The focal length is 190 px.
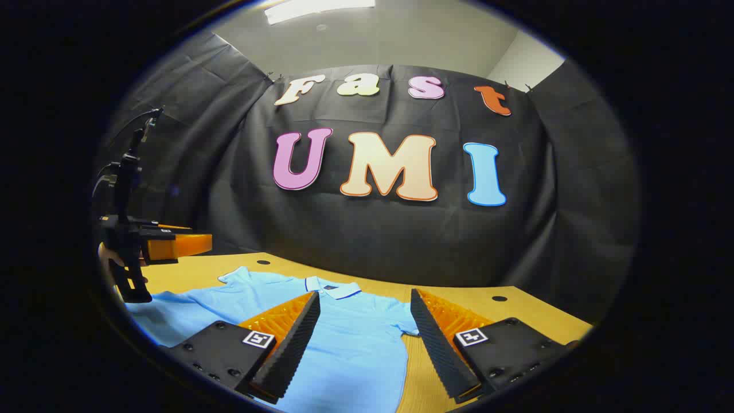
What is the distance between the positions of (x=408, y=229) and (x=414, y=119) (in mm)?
533

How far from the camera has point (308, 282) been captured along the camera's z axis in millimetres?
467

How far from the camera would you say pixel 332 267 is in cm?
66.8

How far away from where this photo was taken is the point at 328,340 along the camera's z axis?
0.728ft

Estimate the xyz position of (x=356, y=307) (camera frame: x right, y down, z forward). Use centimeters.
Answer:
(-2.4, 24.6, 35.9)

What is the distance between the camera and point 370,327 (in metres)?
0.270

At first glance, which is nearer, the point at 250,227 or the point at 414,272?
the point at 414,272

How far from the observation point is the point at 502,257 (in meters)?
0.538

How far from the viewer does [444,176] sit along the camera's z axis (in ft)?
2.035

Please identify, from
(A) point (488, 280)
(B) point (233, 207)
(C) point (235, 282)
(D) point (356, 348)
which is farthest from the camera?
(B) point (233, 207)

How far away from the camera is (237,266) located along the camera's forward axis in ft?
1.513

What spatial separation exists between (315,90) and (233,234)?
931 mm

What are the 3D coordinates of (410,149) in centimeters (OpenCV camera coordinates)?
(16.6, -26.7, 65.5)

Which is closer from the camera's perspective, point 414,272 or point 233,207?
point 414,272

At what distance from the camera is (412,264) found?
1.982ft

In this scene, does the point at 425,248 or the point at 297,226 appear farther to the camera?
the point at 297,226

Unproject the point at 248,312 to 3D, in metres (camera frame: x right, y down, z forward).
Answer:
(-0.213, 0.206, 0.226)

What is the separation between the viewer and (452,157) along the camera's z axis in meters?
0.627

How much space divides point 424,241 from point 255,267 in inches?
23.21

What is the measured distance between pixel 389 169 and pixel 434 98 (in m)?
0.521

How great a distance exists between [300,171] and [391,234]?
454mm

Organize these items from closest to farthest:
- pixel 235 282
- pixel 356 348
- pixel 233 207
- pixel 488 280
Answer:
pixel 356 348, pixel 235 282, pixel 488 280, pixel 233 207

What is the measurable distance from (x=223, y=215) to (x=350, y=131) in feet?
2.567
